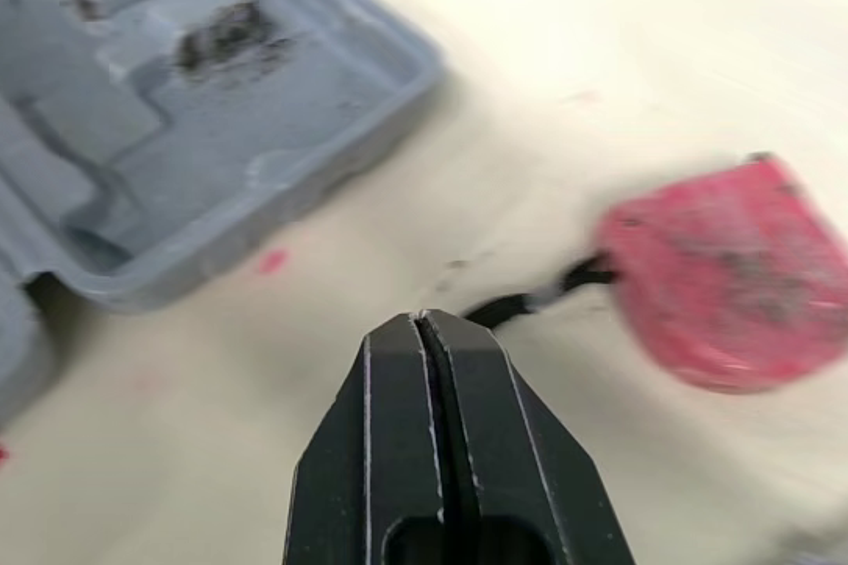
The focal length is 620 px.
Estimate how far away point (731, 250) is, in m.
0.15
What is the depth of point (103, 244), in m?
0.15
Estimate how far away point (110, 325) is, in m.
0.16
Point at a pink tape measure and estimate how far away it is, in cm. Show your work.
Pixel: (736, 273)
Opposite edges: (627, 200), (700, 388)
Span in the image = √((700 - 627)² + (388 - 200)²) = 202 px
Physical span ≈ 5.0 cm
Depth = focal length · physical span / span in the image = 620 · 5.0 / 202 = 15.3 cm
